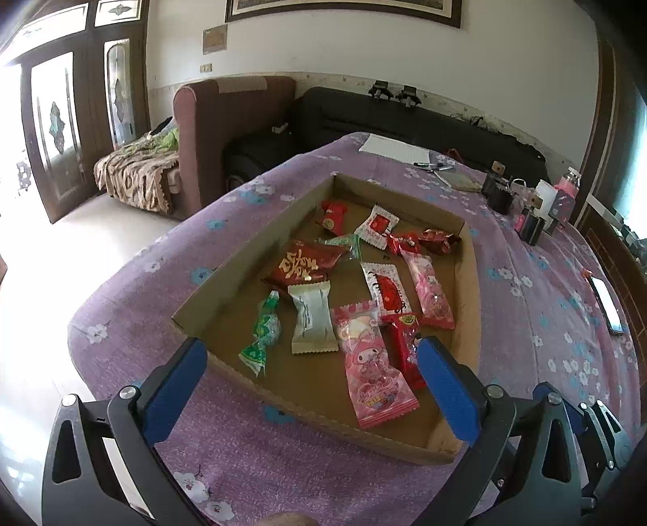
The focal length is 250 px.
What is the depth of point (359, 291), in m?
0.227
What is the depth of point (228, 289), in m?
0.198
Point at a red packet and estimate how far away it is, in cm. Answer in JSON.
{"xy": [404, 347], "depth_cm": 16.6}
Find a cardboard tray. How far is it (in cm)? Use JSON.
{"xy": [259, 239], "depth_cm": 22.4}
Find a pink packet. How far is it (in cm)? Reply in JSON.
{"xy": [373, 368], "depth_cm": 15.6}
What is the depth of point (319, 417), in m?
0.110
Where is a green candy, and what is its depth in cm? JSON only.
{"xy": [263, 331], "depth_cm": 16.8}
